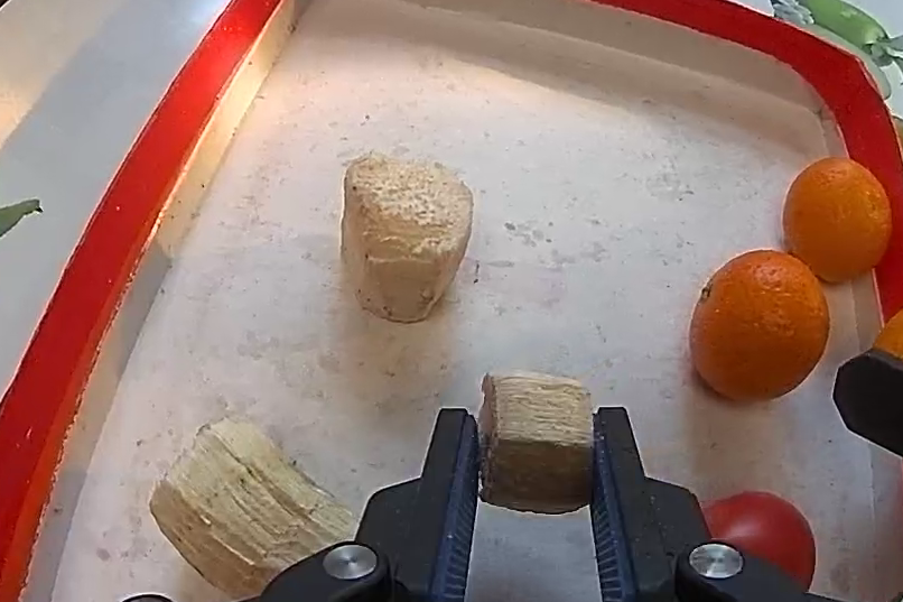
(1) Starting at the beige chunk and applying the offset to the red tomato at (766,531) twice, on which side of the red tomato at (766,531) do you land, right or left?
Solution: Right
(2) From the camera's view, which side of the red tomato at (766,531) should you push, left or right, to slide it away from the beige chunk?
Solution: Left
